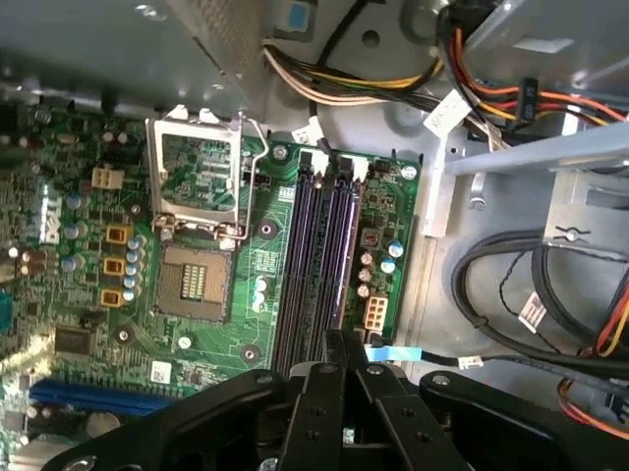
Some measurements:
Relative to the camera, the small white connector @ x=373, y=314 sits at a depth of 215 mm.
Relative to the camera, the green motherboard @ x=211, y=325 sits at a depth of 226 mm.
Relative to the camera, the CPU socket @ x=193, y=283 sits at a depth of 222 mm.
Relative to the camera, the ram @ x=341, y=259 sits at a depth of 212 mm.
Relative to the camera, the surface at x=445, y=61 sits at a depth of 165 mm.
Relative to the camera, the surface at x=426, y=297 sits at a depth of 237 mm.
